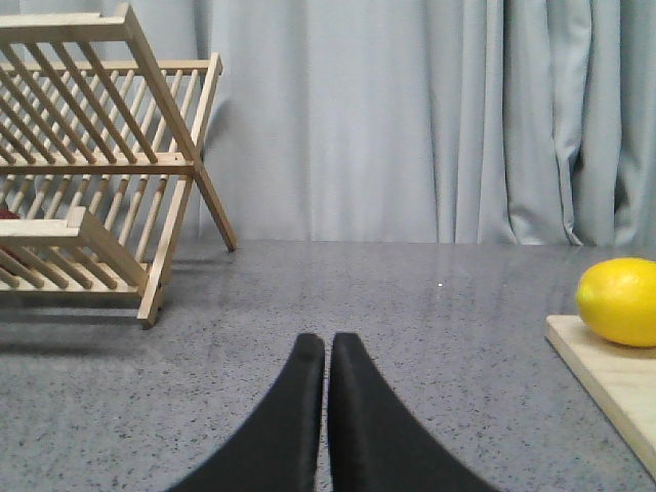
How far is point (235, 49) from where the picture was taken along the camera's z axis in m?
0.72

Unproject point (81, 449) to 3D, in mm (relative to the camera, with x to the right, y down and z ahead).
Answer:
(-142, 129, 294)

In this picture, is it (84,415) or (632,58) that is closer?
(84,415)

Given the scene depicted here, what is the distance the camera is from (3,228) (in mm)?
368

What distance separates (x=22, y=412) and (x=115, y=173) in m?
0.29

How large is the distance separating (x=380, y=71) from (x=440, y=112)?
0.356 feet

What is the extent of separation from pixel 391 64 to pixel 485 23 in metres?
0.14

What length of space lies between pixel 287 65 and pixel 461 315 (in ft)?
1.46

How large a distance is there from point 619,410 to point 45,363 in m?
0.41

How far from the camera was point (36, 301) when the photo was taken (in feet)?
1.75

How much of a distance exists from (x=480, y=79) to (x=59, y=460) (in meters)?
0.65

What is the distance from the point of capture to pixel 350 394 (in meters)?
0.09

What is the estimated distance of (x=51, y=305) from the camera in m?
0.52

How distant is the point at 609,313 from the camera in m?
0.36

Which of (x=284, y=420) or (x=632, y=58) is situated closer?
(x=284, y=420)

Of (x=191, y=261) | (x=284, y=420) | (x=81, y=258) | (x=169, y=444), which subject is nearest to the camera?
(x=284, y=420)

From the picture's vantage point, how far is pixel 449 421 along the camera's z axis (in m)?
0.32

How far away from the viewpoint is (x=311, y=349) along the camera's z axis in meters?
0.10

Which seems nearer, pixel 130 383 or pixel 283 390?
pixel 283 390

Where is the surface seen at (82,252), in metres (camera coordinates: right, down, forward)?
(-0.191, 0.021, 0.396)

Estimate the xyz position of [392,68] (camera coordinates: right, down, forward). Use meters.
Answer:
(0.090, -0.223, 0.720)

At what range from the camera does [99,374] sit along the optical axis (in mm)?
381

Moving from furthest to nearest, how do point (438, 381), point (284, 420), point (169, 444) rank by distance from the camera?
point (438, 381) > point (169, 444) > point (284, 420)
